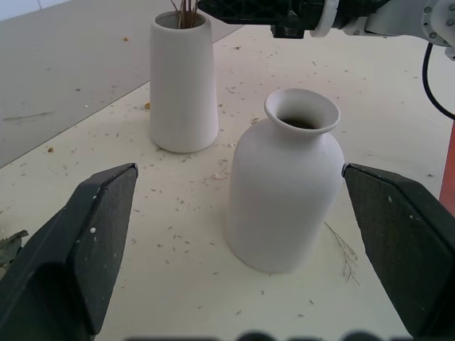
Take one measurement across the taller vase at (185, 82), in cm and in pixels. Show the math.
Actual span ≈ 6.5 cm
Opposite edges: (150, 82), (215, 82)
Apparent span = 215 - 150 = 65 px
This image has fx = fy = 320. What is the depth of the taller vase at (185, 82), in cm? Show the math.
Distance = focal length · actual span / apparent span = 320 · 6.5 / 65 = 32.0 cm
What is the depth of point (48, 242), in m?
0.061
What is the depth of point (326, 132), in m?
0.181
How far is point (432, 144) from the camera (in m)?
0.379
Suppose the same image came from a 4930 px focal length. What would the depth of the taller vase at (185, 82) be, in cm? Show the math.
Distance = focal length · actual span / apparent span = 4930 · 6.5 / 65 = 493.0 cm
